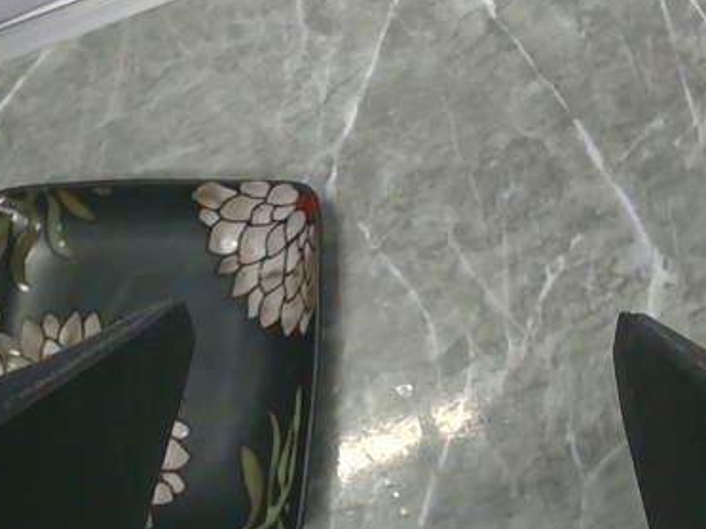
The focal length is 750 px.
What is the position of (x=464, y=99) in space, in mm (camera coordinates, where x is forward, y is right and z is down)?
(415, 63, -94)

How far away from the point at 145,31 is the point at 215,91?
0.07m

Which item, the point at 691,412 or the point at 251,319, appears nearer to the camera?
the point at 691,412

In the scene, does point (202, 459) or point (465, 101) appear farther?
point (465, 101)

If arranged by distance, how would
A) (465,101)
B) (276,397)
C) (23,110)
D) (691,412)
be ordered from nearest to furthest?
(691,412), (276,397), (465,101), (23,110)

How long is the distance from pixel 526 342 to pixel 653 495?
26.0 cm

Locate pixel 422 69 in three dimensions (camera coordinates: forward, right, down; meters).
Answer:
(0.424, 0.040, -0.113)

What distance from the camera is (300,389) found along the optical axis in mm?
376

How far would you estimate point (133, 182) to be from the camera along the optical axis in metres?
0.41

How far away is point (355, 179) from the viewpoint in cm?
41.6

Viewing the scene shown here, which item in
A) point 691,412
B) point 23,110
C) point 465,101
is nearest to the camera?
point 691,412

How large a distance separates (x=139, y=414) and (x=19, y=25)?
0.43 m

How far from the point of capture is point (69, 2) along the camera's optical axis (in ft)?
1.57

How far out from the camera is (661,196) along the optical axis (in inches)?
15.00

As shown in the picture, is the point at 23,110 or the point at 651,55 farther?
the point at 23,110

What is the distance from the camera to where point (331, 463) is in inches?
15.14

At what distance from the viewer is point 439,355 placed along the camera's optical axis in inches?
15.18

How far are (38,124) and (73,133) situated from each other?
0.02 meters

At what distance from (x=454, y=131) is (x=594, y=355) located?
0.14m

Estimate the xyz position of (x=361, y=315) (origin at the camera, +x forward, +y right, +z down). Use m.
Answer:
(0.398, 0.005, 0.027)

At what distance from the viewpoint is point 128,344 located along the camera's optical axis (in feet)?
0.41

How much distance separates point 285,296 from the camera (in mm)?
392

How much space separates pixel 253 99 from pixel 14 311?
17.5 centimetres
